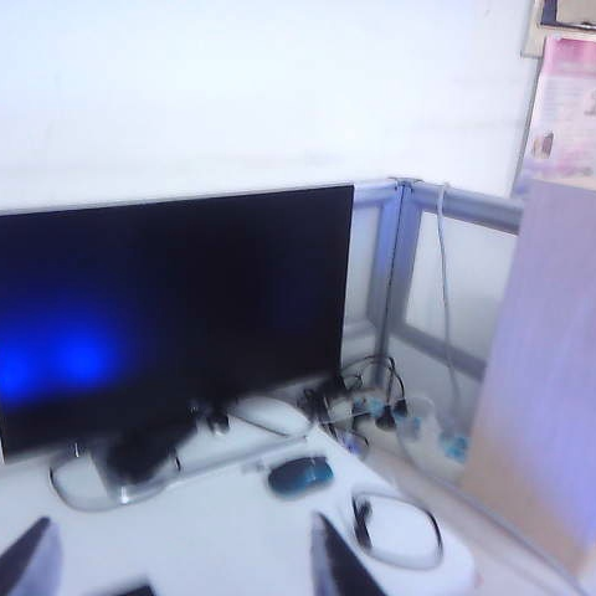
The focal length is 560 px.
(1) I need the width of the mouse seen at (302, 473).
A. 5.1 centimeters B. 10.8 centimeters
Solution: A
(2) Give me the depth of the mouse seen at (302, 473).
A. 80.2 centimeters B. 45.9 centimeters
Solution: A
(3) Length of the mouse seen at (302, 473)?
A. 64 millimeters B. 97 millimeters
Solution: B
